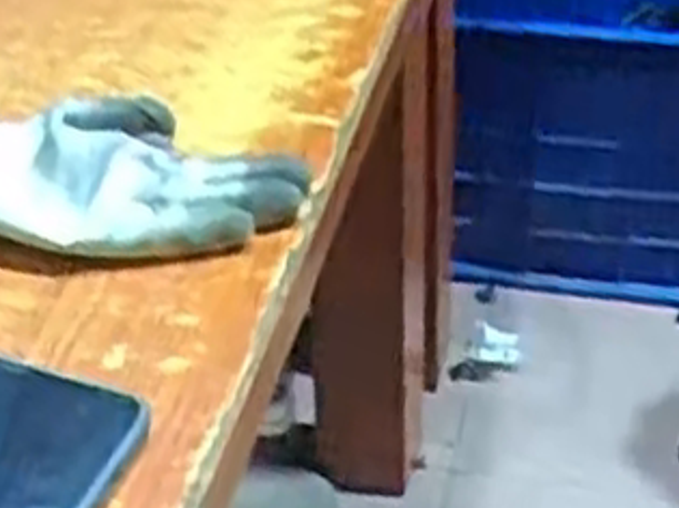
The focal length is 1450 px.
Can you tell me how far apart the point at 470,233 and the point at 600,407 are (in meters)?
0.243

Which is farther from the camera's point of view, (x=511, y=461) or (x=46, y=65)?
(x=511, y=461)

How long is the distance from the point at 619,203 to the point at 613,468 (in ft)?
1.059

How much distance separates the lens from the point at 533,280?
5.419 ft

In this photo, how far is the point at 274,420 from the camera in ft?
4.657

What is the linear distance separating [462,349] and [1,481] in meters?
1.057

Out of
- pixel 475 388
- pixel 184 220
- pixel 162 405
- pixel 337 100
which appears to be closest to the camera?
pixel 162 405

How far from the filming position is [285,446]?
54.93 inches

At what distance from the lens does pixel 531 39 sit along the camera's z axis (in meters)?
1.475

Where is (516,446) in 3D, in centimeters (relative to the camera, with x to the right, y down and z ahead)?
(17.2, 18.9, 143.2)

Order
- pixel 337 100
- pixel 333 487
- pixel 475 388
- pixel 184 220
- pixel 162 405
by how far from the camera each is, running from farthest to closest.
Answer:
pixel 475 388 → pixel 333 487 → pixel 337 100 → pixel 184 220 → pixel 162 405

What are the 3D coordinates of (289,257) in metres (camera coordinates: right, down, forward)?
(-0.020, 0.001, 0.593)

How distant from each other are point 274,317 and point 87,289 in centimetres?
8.0

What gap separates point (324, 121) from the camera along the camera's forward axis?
68.5cm

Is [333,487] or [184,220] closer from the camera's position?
[184,220]

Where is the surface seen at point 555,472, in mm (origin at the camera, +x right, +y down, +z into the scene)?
(203, 207, 1388)

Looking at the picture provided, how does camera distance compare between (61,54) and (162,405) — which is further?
(61,54)

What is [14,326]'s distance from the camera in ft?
1.856

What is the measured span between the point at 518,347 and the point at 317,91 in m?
0.864

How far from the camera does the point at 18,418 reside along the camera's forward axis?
0.503 metres

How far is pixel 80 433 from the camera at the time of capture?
505mm

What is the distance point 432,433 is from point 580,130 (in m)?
0.362

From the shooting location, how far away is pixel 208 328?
0.557 metres
